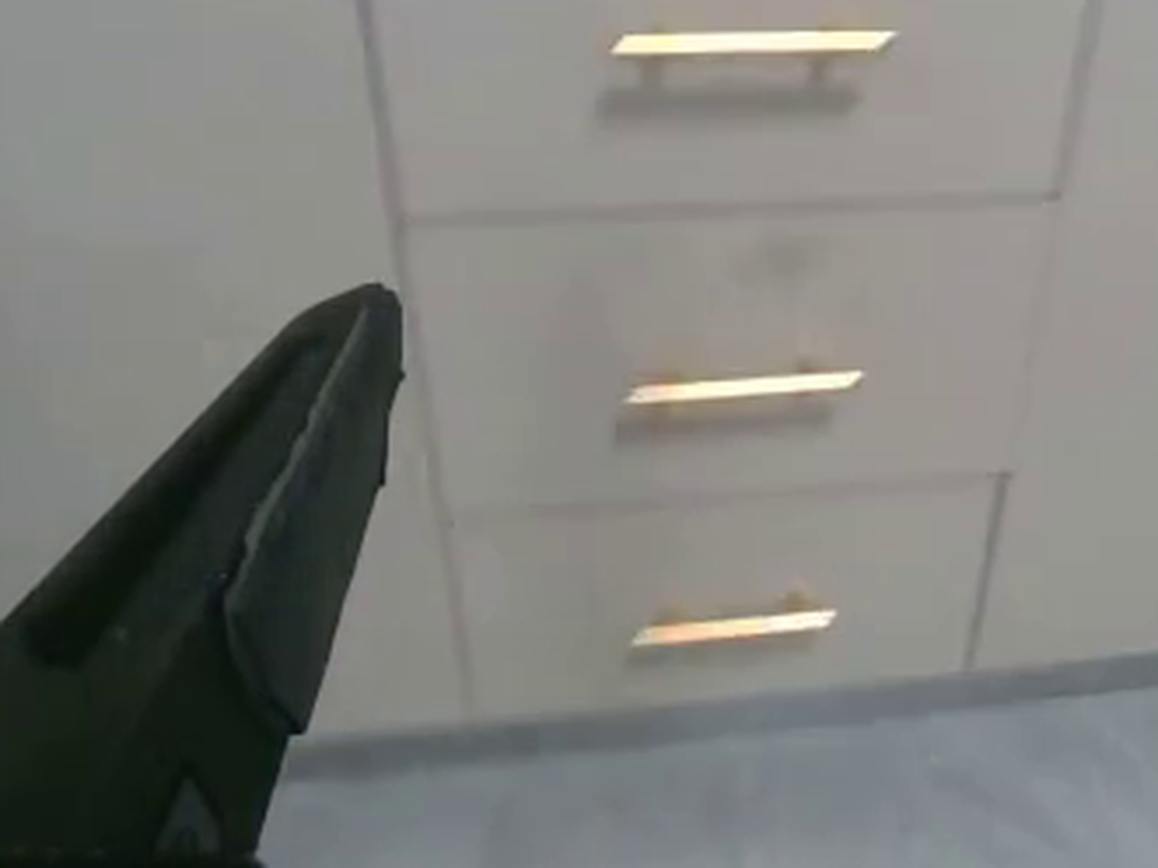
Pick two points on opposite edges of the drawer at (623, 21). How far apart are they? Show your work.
Real span ~ 40.0 cm
Edge pixels: (376, 21), (1079, 21)
Span in pixels = 1079 - 376 = 703 px
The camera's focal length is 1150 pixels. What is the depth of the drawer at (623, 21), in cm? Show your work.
Depth = focal length * real span / span in pixels = 1150 * 40.0 / 703 = 65.4 cm
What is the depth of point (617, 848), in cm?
91.9
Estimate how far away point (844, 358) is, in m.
0.795
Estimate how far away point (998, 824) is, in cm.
95.2
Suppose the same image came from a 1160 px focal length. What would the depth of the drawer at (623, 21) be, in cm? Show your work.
Depth = focal length * real span / span in pixels = 1160 * 40.0 / 703 = 66.0 cm
